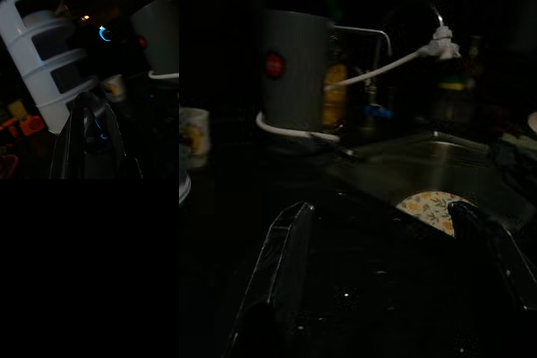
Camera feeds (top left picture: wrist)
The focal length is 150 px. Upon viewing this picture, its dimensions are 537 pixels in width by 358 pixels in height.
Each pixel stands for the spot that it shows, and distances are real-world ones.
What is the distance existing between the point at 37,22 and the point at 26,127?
15.60 inches

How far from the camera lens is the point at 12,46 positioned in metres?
0.436

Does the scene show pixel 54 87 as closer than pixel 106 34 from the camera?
Yes

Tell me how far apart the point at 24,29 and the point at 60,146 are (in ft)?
1.387

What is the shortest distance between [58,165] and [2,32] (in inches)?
19.73

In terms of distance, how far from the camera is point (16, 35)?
416 millimetres

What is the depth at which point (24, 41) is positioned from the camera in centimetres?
41.3

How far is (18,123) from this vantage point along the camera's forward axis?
0.618 m

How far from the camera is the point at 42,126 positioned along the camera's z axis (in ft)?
2.019

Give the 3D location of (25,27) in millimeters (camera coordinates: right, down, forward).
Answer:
(-178, -172, 410)

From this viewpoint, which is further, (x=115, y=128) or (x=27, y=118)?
(x=27, y=118)

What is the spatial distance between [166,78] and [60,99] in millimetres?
293

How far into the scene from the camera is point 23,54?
0.428 metres

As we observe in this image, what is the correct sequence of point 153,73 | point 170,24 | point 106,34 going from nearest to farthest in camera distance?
point 170,24 → point 153,73 → point 106,34

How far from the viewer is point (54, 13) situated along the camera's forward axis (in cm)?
47.6

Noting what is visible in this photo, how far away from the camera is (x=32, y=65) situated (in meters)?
0.428

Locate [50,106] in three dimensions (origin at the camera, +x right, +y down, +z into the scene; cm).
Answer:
(-11.4, 4.8, 44.6)

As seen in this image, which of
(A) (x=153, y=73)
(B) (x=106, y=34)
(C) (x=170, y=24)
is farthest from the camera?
(B) (x=106, y=34)

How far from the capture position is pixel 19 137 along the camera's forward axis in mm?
614

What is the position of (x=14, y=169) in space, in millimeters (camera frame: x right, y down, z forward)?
(-180, 192, 356)

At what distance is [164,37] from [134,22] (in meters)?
0.093

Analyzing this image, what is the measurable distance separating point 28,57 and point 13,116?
1.297ft

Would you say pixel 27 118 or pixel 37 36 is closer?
pixel 37 36
